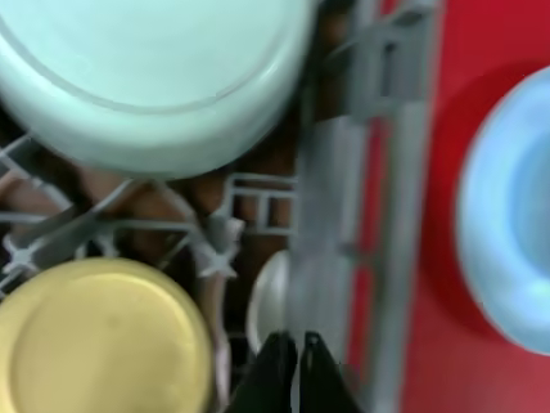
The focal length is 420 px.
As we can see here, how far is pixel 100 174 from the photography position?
0.648 ft

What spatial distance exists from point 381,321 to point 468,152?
15.7cm

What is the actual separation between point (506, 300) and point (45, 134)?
0.855ft

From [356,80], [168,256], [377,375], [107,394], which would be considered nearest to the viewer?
[107,394]

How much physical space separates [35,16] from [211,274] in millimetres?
120

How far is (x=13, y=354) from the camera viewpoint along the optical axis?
0.095m

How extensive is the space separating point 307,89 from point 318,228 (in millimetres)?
71

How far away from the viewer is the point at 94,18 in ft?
0.360

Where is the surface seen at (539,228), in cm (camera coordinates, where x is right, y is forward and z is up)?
(15.6, 23.7, -1.3)

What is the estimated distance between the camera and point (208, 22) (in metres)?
0.117

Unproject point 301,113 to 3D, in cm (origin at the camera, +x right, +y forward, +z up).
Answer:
(1.4, 21.0, 4.7)

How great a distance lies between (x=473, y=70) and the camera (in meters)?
0.242

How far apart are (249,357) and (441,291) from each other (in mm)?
124

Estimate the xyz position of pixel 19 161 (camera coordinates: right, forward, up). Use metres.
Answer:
(-0.099, 0.167, 0.018)

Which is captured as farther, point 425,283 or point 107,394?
point 425,283

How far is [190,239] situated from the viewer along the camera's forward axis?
0.197 metres

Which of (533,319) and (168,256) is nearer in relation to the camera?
(168,256)

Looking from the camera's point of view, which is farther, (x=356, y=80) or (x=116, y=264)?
(x=356, y=80)

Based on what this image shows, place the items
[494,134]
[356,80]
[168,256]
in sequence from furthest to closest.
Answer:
[494,134] → [168,256] → [356,80]

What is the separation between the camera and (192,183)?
210 mm

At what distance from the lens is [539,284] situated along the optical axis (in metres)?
0.264

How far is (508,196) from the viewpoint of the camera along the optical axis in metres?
0.253

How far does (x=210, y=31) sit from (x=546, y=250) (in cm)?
22.8
